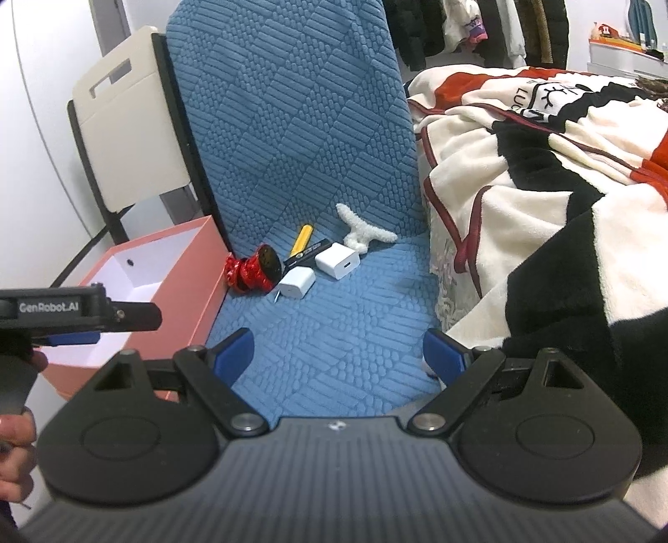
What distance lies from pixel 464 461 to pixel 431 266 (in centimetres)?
36.9

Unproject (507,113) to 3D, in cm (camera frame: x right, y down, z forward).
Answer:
(20.4, -18.1, 29.7)

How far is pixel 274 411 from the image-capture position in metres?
0.284

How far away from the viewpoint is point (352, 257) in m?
0.440

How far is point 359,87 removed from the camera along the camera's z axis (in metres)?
0.369

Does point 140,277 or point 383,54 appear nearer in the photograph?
point 383,54

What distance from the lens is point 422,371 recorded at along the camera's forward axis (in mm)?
280

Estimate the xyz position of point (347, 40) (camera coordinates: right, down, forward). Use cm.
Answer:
(1.1, -29.8, 33.0)

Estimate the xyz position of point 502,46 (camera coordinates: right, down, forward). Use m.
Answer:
(0.646, -0.861, 0.853)

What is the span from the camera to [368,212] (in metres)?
0.478

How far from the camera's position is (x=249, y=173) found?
456mm

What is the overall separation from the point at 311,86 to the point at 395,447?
432mm

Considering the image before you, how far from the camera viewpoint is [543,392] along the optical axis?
0.186ft

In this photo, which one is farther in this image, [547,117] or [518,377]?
[547,117]

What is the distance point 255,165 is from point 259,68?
15.4 cm

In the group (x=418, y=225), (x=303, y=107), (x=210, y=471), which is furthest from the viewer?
(x=418, y=225)

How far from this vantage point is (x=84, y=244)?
58.9 cm

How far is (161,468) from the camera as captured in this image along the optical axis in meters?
0.038

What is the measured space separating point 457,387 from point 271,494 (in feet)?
0.167

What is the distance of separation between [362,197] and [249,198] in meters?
0.186

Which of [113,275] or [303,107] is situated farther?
[113,275]

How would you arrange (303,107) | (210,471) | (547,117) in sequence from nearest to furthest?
(210,471) < (547,117) < (303,107)

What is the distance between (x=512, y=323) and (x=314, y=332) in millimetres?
249
